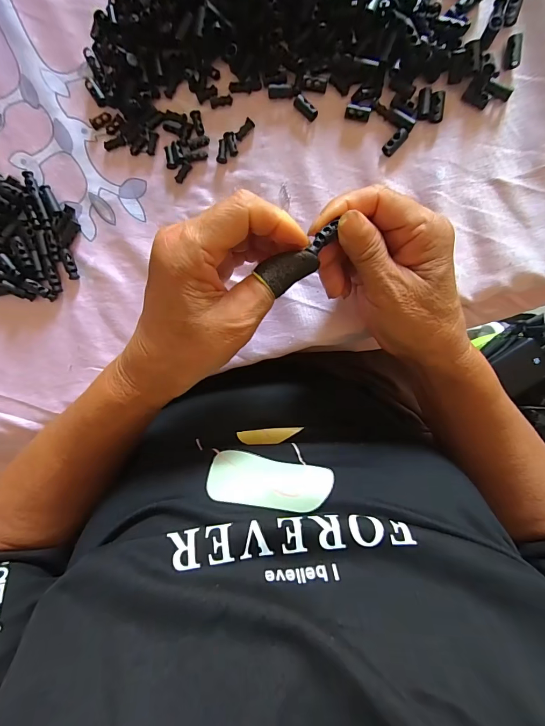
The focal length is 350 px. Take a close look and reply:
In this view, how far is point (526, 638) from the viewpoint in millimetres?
163

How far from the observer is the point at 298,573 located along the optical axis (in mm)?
182

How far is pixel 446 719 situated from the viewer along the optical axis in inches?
5.27

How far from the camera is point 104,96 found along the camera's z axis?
28.0 cm

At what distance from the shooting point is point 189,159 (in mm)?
281

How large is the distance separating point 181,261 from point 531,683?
242 mm

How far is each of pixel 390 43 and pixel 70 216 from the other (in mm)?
273

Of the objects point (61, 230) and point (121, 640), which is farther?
point (61, 230)

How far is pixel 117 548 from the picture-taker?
0.19 metres

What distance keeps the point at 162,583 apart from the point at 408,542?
12.9cm

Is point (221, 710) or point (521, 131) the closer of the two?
point (221, 710)

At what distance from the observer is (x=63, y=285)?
303 mm

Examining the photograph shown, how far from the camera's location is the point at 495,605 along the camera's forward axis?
6.85 inches

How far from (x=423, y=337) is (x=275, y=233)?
11.2 cm

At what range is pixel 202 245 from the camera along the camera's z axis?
17.6 centimetres

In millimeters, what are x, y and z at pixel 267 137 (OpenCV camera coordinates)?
(-4, -174, 274)

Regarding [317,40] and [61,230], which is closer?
[317,40]

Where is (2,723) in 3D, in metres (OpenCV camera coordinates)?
(-0.103, 0.137, 0.135)

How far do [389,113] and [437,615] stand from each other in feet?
1.04

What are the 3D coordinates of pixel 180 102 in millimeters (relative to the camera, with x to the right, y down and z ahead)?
(-72, -204, 277)

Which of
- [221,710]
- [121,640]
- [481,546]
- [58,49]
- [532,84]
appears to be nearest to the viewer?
[221,710]

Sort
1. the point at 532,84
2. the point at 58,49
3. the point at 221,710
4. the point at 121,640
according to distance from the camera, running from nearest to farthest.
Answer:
the point at 221,710
the point at 121,640
the point at 532,84
the point at 58,49

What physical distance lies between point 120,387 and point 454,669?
0.696 ft
